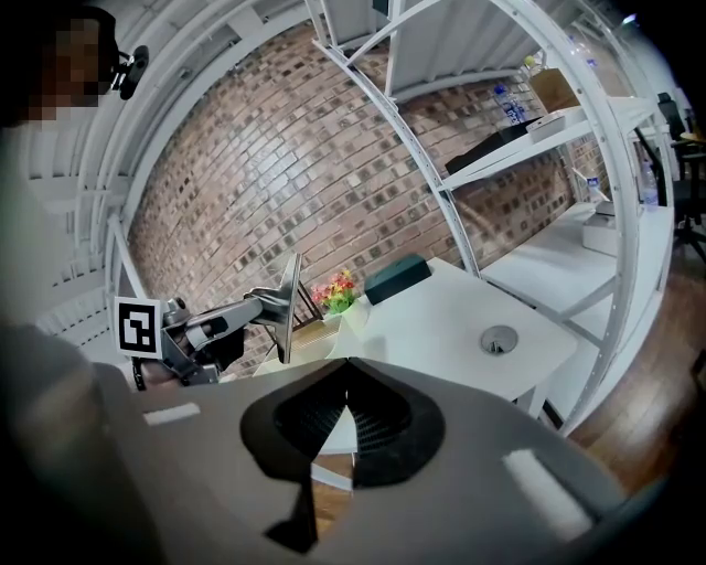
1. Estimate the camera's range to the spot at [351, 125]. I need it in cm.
54.0
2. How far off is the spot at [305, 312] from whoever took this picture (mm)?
809
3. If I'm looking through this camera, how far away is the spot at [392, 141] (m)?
0.545
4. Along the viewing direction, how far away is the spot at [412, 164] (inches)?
22.3
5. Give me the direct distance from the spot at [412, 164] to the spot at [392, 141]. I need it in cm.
12.4
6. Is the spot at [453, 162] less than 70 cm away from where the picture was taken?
yes
